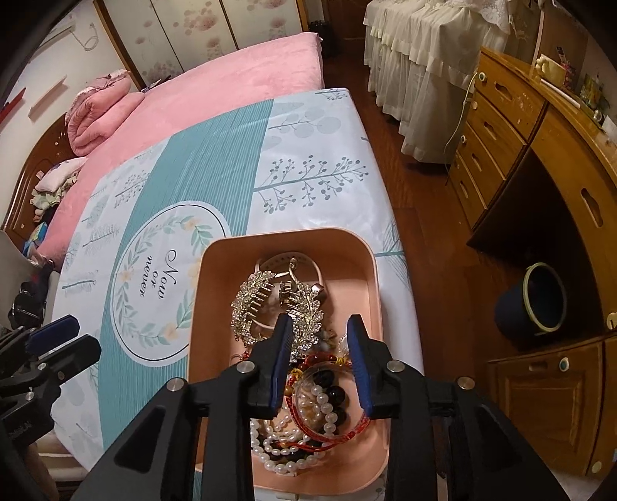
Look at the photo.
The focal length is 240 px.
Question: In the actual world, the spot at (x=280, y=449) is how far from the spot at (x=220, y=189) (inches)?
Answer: approximately 10.9 in

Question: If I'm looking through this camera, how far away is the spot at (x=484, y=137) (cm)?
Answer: approximately 56.8 cm

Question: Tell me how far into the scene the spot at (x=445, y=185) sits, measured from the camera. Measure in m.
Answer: approximately 1.002 m

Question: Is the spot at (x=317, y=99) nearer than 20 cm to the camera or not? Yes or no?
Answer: no

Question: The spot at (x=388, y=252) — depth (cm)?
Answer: approximately 19.7 cm

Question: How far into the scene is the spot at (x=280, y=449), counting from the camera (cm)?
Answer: approximately 12.8 cm

